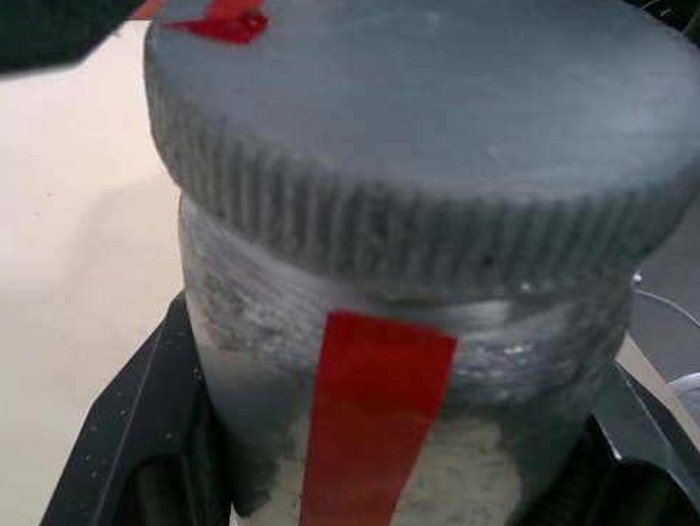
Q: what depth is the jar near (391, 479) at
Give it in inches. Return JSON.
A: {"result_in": 2.3}
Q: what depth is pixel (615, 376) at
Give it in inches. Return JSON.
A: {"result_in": 2.8}
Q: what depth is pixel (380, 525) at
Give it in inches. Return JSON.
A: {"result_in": 2.4}
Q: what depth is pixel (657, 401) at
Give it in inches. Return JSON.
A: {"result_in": 2.7}
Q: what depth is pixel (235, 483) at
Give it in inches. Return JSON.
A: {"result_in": 2.7}
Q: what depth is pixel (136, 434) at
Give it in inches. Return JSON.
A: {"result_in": 2.3}
